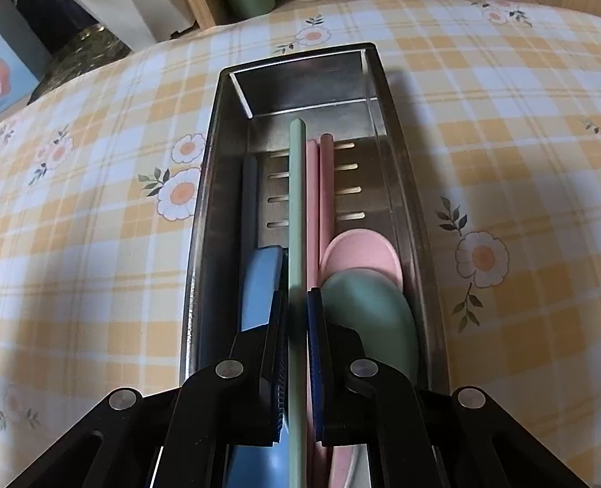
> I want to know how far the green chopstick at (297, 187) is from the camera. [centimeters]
16.4 centimeters
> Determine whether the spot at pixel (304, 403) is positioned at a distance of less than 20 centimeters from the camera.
yes
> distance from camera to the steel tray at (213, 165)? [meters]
0.159 meters
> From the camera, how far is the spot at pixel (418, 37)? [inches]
9.1 inches
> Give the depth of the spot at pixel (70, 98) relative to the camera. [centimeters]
30.1 centimeters
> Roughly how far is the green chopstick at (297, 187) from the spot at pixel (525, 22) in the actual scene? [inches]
11.8 inches
